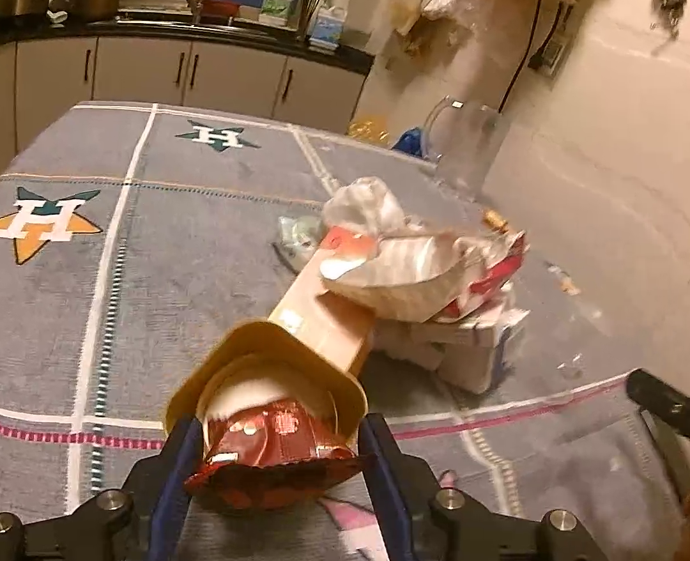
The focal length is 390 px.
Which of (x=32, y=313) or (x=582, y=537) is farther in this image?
(x=32, y=313)

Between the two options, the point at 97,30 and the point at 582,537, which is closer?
the point at 582,537

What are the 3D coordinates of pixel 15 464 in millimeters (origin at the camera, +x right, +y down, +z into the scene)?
(-130, 72, 102)

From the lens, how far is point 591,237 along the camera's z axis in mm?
612

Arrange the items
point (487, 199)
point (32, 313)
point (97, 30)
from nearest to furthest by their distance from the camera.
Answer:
point (32, 313) → point (487, 199) → point (97, 30)

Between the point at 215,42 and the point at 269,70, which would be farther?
the point at 269,70

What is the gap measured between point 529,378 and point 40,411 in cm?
32.8

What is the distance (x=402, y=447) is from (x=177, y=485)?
14.1cm

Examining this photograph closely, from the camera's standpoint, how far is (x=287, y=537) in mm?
132

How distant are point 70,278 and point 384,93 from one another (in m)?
1.396

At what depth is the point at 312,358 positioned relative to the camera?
0.461 ft

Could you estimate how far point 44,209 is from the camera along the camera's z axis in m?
0.231

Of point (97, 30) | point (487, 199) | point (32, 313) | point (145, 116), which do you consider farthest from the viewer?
point (97, 30)

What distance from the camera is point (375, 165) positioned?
55.9 centimetres

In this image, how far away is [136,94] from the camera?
124.9 cm

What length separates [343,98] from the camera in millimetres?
1531

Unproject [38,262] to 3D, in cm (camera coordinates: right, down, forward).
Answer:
(-18.9, -1.7, 19.1)

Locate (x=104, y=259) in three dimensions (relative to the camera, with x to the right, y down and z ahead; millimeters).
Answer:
(-151, -17, 216)

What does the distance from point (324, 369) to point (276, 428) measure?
1.39 inches

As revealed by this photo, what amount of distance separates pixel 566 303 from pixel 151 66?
150.3 centimetres

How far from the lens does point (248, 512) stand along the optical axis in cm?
13.5

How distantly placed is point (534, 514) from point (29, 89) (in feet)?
5.976

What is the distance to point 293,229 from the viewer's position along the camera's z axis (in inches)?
11.25
